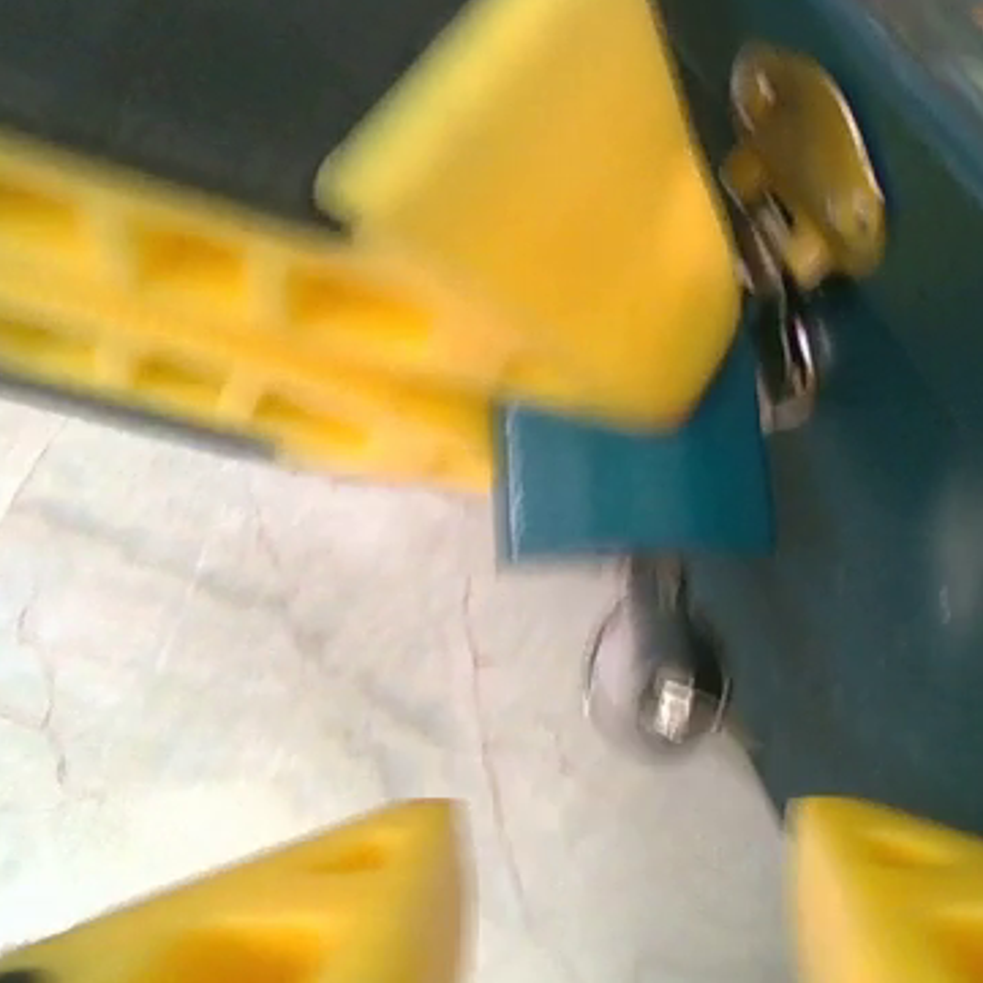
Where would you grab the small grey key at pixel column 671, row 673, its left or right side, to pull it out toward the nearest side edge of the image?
right
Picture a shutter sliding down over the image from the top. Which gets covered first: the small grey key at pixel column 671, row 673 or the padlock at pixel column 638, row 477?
the padlock
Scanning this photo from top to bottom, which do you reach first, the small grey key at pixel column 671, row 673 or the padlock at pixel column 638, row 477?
the padlock
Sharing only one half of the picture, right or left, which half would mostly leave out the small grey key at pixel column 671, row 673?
left
